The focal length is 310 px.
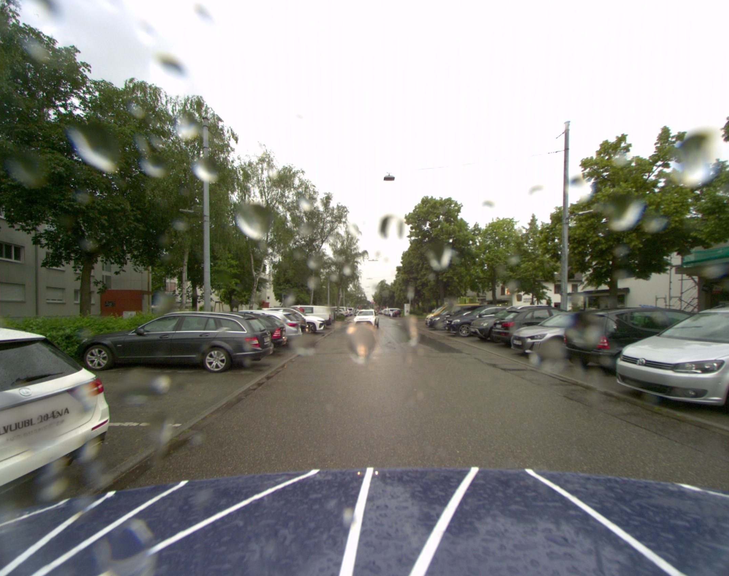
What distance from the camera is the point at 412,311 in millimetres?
53445

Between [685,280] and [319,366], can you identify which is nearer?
[319,366]

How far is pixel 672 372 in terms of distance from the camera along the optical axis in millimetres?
4622

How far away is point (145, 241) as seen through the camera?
69.8 feet

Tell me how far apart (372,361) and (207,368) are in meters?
4.70

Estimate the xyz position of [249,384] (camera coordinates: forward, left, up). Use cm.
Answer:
(696, 261, -221)

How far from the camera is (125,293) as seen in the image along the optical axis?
3126 centimetres

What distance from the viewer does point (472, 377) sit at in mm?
7458

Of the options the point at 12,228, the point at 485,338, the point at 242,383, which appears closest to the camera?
the point at 242,383

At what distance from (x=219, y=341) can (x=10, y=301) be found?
24137 millimetres

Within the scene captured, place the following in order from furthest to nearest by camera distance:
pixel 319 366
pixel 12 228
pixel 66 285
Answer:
pixel 66 285 → pixel 12 228 → pixel 319 366

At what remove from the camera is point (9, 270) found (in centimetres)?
2096

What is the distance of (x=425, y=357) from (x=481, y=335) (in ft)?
15.8

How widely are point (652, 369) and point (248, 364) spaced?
313 inches

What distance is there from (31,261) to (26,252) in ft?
2.34

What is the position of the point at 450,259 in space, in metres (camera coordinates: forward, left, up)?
(29.55, -8.25, 2.67)

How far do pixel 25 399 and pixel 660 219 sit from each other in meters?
21.0

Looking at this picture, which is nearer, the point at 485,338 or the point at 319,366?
the point at 319,366

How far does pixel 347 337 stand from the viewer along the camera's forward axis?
18353 millimetres

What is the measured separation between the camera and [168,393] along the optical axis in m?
6.05

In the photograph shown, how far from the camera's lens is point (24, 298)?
22.1 meters

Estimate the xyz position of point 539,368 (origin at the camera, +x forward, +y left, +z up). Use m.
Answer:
(8.71, -5.10, -2.34)

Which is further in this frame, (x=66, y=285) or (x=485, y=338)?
(x=66, y=285)
